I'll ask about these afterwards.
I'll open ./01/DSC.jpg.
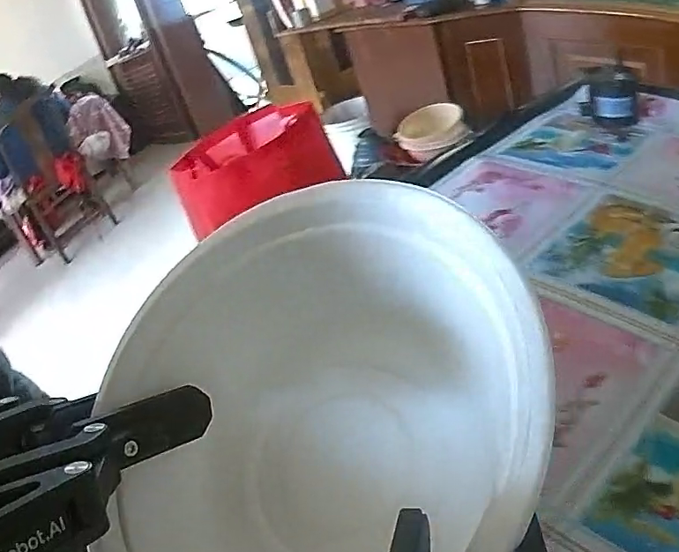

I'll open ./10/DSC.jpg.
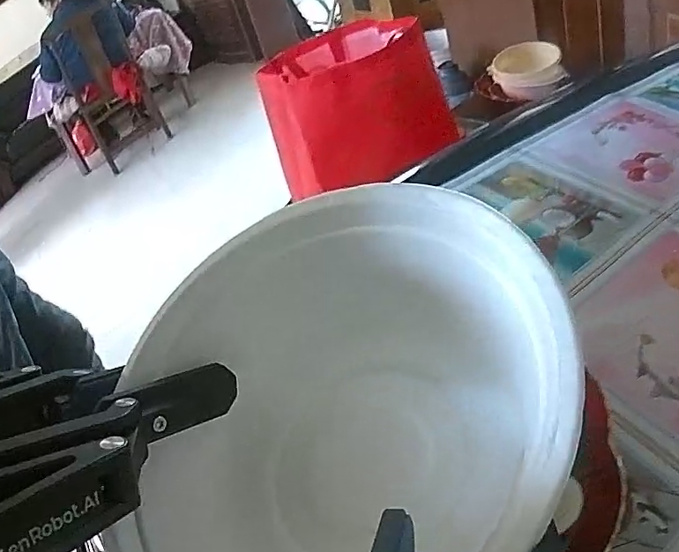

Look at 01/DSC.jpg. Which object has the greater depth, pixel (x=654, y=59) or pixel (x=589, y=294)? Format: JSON {"answer": "pixel (x=654, y=59)"}
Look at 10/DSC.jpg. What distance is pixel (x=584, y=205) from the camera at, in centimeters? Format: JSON {"answer_cm": 34.7}
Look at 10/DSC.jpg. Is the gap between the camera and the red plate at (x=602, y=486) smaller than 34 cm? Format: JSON {"answer": true}
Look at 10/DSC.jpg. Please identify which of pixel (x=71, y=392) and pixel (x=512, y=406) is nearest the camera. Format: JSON {"answer": "pixel (x=512, y=406)"}
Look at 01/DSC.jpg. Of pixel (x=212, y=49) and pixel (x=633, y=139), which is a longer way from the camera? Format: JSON {"answer": "pixel (x=212, y=49)"}
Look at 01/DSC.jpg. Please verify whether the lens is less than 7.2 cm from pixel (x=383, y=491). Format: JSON {"answer": false}
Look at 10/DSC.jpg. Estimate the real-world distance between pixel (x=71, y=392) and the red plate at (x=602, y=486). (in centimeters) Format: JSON {"answer_cm": 18.9}
